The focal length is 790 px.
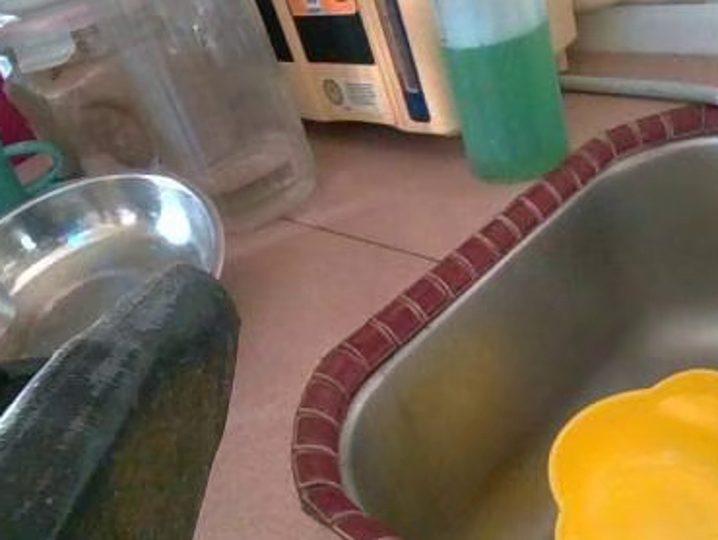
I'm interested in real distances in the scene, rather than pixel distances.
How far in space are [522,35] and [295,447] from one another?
0.23m

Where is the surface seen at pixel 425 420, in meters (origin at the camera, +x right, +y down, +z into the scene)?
(0.032, 0.071, 0.371)

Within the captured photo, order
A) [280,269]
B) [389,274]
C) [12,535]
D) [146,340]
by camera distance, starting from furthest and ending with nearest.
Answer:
[280,269] > [389,274] > [146,340] > [12,535]

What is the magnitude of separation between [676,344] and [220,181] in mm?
299

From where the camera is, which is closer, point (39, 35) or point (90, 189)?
point (90, 189)

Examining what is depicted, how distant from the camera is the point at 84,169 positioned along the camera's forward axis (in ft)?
1.64

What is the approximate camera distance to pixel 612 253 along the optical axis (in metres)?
0.45

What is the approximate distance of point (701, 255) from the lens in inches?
18.10

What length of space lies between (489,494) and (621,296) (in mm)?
148

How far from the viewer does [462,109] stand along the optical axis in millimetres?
426

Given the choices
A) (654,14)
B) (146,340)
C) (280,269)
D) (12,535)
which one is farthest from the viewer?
(654,14)

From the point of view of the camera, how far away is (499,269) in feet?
1.30

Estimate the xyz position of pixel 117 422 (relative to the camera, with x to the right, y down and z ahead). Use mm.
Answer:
(-21, 13, 70)

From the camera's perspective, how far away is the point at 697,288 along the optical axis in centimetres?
46.8

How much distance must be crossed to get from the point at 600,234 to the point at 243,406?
231mm

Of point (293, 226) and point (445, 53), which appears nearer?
point (445, 53)

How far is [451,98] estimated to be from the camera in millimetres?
445

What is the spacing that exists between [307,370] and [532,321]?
13.9 centimetres

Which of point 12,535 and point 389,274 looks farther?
point 389,274

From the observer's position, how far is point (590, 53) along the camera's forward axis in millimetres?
555

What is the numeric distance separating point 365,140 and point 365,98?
0.169 ft

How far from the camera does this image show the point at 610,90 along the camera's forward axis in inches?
19.35

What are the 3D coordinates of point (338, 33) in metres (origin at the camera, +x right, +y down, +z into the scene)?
(-0.012, -0.145, 0.477)
